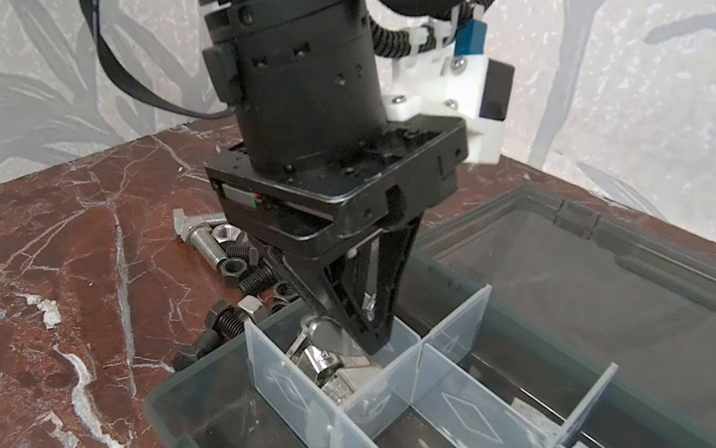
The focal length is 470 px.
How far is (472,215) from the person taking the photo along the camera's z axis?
0.447m

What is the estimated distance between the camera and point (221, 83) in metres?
0.160

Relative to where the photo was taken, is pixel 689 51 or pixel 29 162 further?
pixel 29 162

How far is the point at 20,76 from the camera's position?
0.506 meters

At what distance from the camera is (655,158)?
49.5cm

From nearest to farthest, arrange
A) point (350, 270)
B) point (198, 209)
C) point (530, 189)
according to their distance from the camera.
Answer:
point (350, 270) → point (198, 209) → point (530, 189)

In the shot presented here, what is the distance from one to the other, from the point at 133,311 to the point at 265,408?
133mm

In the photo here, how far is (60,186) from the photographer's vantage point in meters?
0.456

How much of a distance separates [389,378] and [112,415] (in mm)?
169

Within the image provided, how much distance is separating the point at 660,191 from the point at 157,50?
594 millimetres

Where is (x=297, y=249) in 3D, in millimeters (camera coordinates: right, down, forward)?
(-22, 9, 164)

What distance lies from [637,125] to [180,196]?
0.446 metres

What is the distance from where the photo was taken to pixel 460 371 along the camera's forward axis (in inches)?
9.42

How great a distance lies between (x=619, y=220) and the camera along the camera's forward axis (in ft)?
1.499

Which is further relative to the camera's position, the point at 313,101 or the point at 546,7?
the point at 546,7

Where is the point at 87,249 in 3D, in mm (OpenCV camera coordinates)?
(-235, 21, 379)

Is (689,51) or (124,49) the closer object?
(689,51)

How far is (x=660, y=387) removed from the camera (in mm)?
315

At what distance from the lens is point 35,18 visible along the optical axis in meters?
0.500

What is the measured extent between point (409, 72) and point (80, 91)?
0.506 metres

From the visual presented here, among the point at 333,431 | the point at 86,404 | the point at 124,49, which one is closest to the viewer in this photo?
the point at 333,431

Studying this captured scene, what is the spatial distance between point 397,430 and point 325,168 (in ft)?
0.549

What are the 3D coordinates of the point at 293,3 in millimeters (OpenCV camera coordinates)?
(-21, -63, 149)
